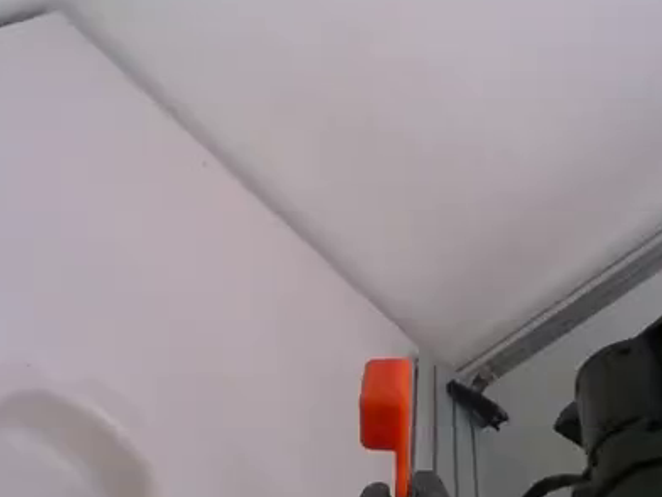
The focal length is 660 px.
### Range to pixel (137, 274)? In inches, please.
Approximately 27.0 inches.

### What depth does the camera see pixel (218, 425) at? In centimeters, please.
Approximately 63.0 centimeters.

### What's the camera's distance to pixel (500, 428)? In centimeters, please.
Approximately 98.4 centimeters.

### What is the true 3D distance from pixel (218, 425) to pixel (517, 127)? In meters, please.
Approximately 0.549 meters.

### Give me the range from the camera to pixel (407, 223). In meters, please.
Approximately 0.969 meters.

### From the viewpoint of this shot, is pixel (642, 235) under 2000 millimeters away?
Yep.

